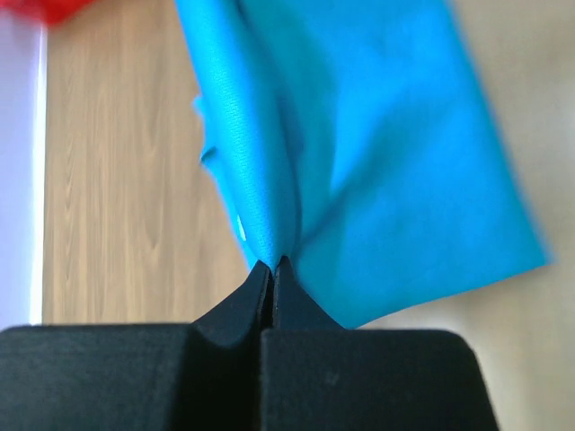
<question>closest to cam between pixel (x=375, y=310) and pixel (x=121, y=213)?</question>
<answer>pixel (x=375, y=310)</answer>
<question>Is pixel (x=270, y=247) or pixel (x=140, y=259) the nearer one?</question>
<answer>pixel (x=270, y=247)</answer>
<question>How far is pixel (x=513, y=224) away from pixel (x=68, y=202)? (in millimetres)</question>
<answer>about 498 millimeters</answer>
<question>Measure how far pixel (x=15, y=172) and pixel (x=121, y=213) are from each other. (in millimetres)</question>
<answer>about 224 millimeters</answer>
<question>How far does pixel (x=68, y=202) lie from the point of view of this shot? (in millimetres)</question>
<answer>about 462 millimeters</answer>
